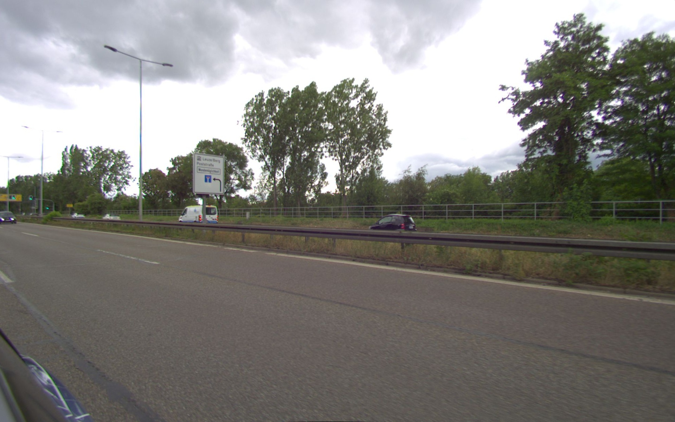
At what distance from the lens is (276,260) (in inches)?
424

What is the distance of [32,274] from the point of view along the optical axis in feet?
30.1

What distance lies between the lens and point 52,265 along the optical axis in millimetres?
10524

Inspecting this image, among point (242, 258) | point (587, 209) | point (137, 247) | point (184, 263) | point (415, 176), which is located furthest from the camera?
point (415, 176)

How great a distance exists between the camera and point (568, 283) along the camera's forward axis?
6.78 metres

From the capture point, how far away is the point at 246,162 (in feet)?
196

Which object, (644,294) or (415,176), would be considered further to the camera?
(415,176)

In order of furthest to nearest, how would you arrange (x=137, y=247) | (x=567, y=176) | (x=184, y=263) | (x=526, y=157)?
(x=526, y=157)
(x=567, y=176)
(x=137, y=247)
(x=184, y=263)

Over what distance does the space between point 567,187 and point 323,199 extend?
31404 mm

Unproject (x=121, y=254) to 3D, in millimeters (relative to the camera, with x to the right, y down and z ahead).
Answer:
(-7731, 1599, 12838)

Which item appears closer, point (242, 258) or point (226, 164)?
point (242, 258)

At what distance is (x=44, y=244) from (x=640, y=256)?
73.8ft

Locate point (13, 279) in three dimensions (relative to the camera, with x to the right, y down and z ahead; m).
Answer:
(-7.62, 1.62, 8.39)

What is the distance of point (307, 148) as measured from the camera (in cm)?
4545

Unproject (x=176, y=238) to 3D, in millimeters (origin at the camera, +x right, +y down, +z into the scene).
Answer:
(-7977, 1449, 17965)

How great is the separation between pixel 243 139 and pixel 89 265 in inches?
1473

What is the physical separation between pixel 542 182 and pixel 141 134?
28211 millimetres

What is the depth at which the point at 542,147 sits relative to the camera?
27.4m

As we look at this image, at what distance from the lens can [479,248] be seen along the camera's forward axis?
842 cm

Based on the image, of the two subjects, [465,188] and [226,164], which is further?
[465,188]

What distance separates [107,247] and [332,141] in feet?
79.8

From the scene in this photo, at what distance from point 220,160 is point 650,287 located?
17545mm

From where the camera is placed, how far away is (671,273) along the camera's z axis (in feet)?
20.9
